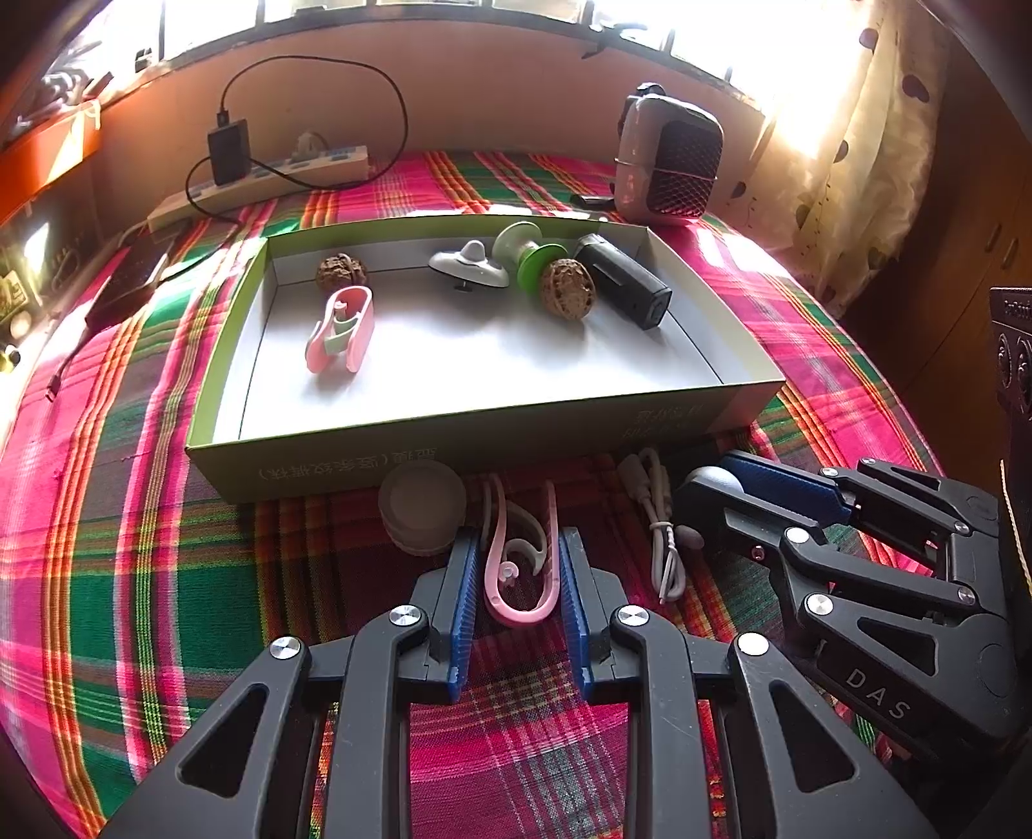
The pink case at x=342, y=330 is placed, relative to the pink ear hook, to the left in this shot.
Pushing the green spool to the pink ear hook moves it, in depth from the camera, closer
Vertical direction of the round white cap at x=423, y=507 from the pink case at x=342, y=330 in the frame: down
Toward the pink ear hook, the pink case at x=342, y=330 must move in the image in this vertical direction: down.
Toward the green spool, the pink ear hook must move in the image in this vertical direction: up.
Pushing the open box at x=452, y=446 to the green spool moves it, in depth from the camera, farther
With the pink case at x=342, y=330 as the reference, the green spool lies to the right in the picture.
